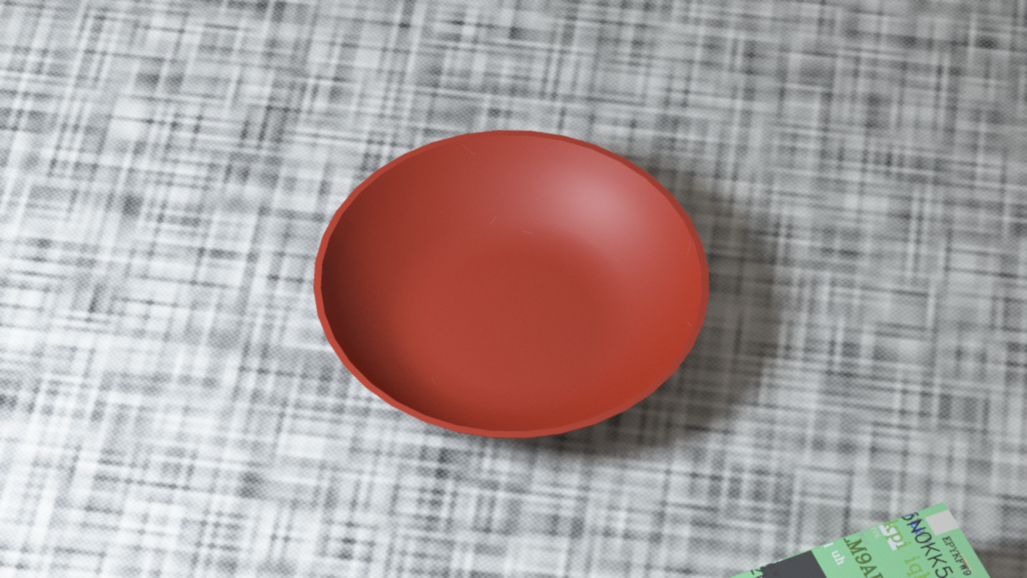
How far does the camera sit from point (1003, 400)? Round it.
about 5 feet
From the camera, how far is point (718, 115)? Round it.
about 5 feet
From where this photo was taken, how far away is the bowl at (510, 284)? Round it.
about 5 feet
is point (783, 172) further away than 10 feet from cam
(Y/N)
N
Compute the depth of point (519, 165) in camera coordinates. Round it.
about 5 feet
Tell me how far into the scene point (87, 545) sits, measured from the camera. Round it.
about 4 feet
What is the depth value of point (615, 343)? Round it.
about 5 feet
